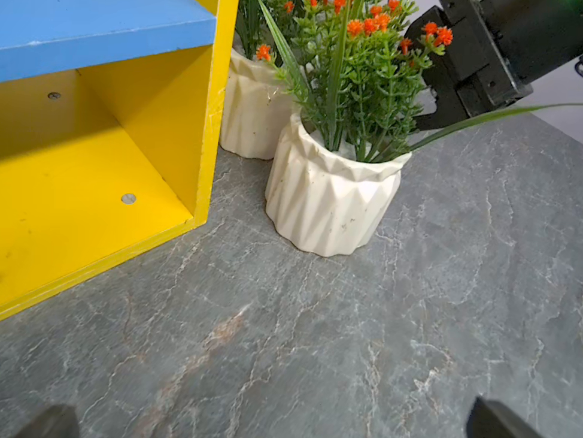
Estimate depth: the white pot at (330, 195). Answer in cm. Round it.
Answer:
26 cm
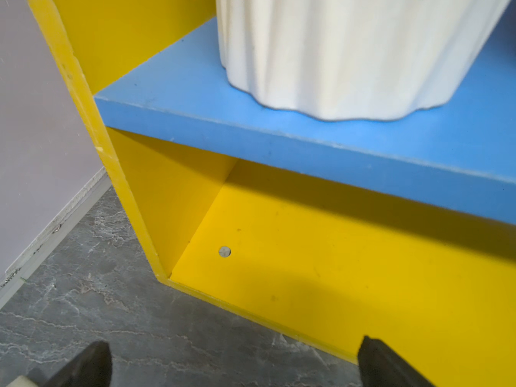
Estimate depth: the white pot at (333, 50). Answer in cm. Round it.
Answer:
7 cm
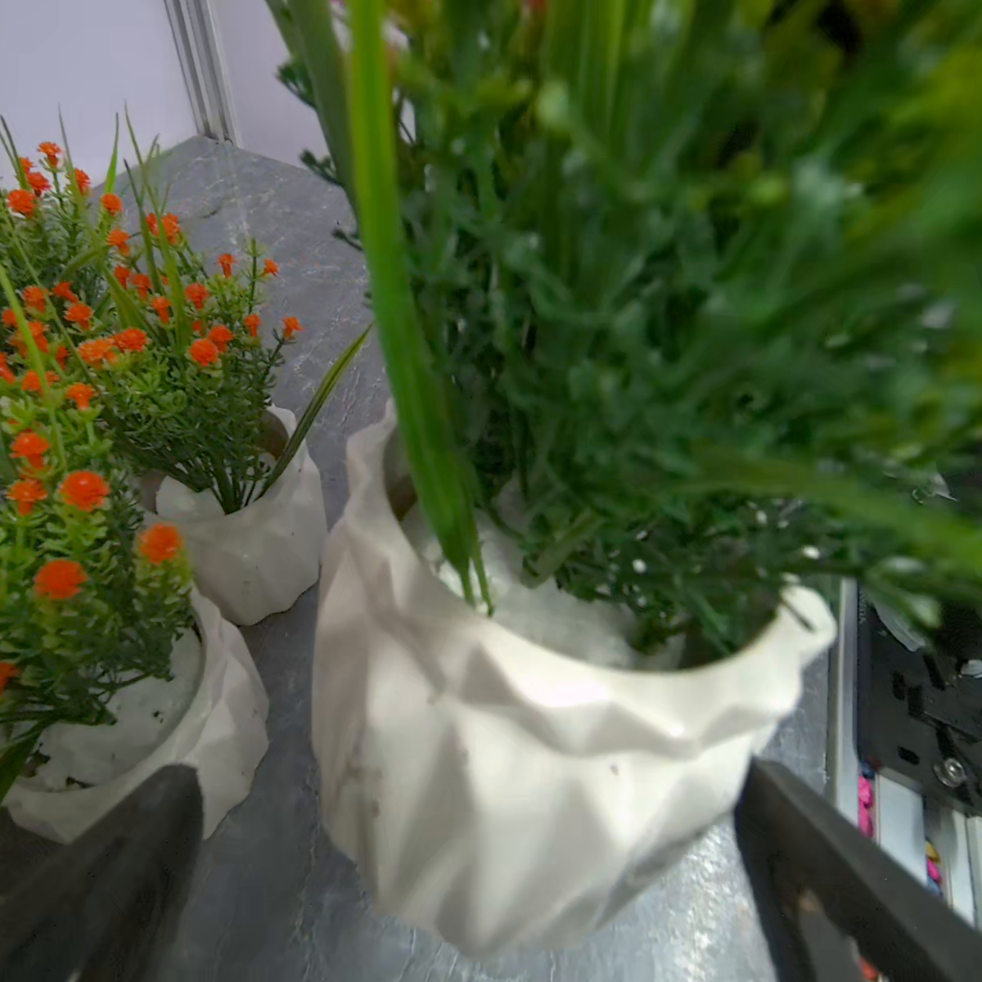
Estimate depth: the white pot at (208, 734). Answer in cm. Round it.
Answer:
20 cm
